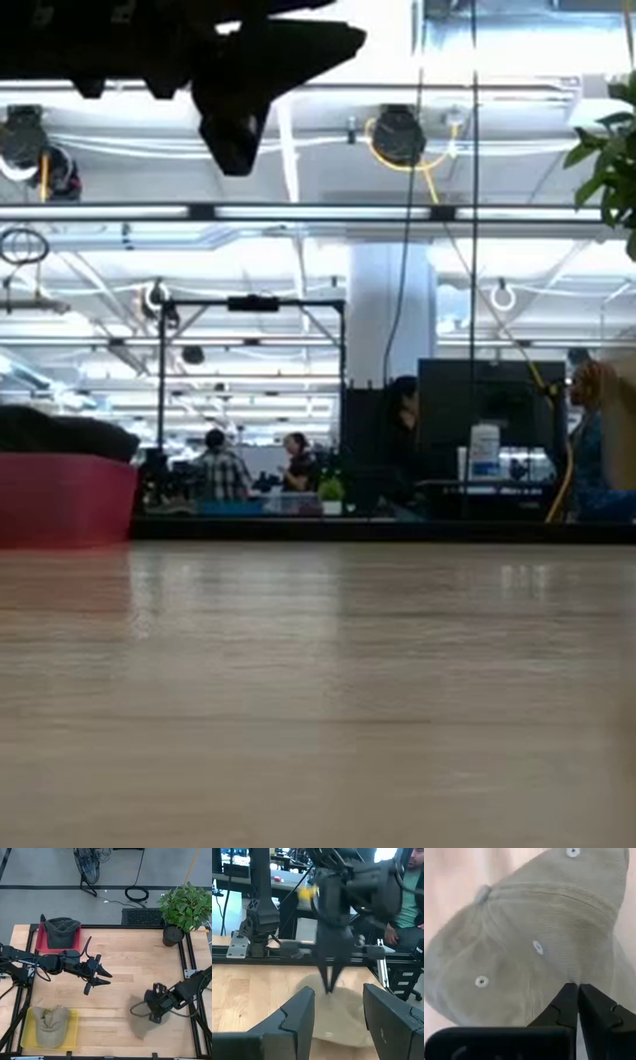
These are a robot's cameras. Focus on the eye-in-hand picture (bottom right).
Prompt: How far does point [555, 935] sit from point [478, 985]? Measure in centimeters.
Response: 8.2 centimeters

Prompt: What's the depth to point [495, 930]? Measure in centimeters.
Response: 16.8 centimeters

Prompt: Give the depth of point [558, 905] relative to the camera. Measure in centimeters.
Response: 14.1 centimeters

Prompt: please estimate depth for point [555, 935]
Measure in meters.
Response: 0.141 meters

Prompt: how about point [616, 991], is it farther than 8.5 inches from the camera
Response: no

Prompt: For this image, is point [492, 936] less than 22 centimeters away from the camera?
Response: yes

